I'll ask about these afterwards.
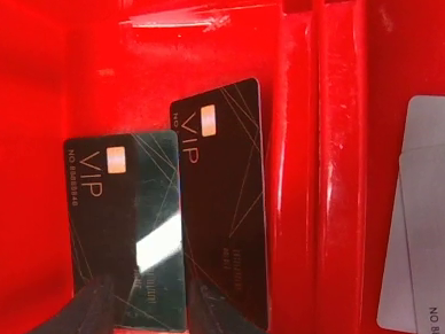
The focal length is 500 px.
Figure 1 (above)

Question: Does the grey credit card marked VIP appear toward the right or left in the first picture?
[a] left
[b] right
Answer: a

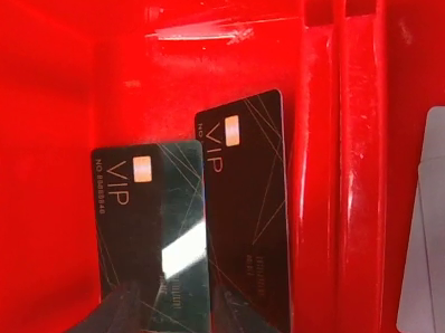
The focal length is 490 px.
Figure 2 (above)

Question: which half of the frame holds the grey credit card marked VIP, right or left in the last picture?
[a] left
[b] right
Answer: a

